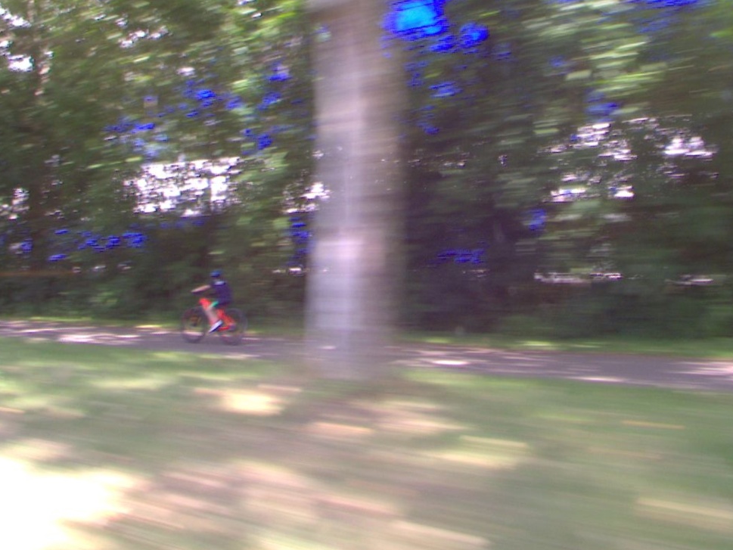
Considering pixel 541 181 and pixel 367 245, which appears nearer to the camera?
pixel 367 245

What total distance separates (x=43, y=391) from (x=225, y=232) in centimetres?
1277

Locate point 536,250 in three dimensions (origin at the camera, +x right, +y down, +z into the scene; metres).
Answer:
(3.86, -0.53, 16.43)

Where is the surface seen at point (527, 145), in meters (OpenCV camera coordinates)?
(3.05, -2.35, 13.78)

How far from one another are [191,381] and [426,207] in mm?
9083

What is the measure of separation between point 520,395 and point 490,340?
8095mm

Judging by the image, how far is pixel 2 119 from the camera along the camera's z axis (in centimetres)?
2451

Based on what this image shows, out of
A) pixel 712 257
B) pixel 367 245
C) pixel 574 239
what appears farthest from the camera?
pixel 574 239

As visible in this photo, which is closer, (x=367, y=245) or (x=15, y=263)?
(x=367, y=245)

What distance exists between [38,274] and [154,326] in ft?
30.8

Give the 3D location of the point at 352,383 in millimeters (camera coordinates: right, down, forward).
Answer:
(-99, 861, 6224)

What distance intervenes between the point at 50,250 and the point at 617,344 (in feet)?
68.2

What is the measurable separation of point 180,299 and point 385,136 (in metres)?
18.0

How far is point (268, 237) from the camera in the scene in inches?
826

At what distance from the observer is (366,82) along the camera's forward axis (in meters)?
6.31

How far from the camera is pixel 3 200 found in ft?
101

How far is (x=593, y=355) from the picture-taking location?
12986mm

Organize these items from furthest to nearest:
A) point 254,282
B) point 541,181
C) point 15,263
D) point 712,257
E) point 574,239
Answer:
1. point 15,263
2. point 254,282
3. point 574,239
4. point 712,257
5. point 541,181

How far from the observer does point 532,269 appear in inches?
621

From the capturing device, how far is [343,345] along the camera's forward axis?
6385mm

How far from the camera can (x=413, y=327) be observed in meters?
19.1

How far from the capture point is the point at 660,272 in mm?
13267
